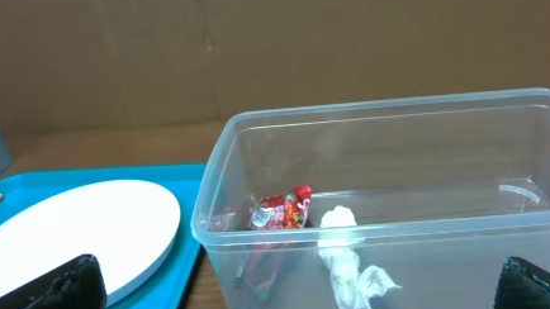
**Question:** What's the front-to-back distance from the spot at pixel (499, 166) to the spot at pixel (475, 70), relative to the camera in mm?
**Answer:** 166

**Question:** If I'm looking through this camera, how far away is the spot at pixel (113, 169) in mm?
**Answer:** 519

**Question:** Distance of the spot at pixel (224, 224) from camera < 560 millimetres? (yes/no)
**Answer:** Yes

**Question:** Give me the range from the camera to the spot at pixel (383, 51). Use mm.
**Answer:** 581

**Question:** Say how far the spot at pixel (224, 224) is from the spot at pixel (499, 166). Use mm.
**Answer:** 292

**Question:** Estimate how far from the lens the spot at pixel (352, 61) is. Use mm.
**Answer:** 593

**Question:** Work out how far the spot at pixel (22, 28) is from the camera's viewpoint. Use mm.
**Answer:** 604

